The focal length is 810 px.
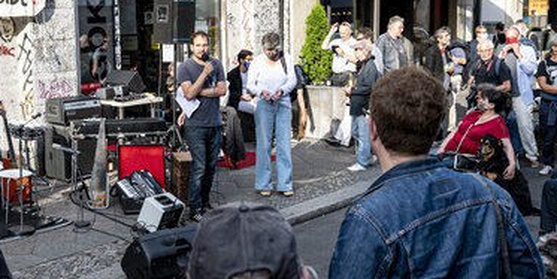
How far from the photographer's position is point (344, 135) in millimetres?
12985

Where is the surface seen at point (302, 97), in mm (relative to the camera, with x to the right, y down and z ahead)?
(380, -698, 13700)

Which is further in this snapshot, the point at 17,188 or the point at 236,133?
the point at 236,133

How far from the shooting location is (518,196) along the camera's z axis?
23.3 ft

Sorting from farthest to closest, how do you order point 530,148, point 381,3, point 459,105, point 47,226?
1. point 381,3
2. point 459,105
3. point 530,148
4. point 47,226

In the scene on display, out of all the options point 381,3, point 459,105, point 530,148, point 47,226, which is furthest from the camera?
point 381,3

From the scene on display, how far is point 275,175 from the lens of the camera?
980 cm

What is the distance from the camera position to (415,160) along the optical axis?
8.53 feet

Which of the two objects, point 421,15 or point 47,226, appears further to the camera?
point 421,15

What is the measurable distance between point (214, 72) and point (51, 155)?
8.64ft

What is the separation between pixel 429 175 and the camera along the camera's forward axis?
2.57m

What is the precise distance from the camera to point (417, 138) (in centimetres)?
260

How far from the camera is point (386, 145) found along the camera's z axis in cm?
265

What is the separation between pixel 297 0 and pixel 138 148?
689cm

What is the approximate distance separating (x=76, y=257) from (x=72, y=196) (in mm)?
2177

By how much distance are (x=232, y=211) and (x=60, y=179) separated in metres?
8.71

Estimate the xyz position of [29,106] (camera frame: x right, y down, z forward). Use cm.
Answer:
(-321, -42, 1020)

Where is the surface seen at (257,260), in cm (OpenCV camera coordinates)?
(-4, 24, 164)

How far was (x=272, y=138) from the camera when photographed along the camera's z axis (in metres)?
9.80

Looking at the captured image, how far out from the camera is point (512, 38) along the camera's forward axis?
1264cm

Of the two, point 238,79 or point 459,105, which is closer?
point 238,79

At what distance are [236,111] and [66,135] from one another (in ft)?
9.49

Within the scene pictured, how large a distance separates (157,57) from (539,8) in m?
13.4
